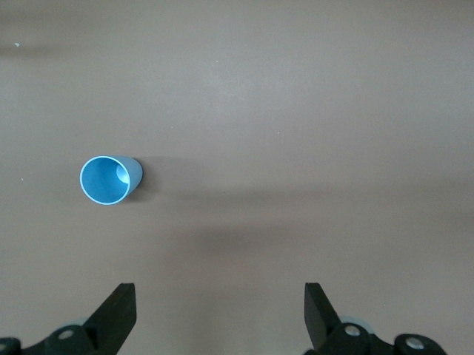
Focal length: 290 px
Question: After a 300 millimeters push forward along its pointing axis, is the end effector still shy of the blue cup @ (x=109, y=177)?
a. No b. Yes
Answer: b.

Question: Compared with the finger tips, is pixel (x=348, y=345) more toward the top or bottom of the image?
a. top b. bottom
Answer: b.

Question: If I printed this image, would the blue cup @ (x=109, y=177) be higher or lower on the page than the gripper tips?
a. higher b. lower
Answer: a.

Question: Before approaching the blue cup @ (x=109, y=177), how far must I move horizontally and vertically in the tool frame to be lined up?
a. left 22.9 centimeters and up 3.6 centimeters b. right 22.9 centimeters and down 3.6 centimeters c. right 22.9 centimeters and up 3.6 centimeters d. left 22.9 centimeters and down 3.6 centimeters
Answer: a.

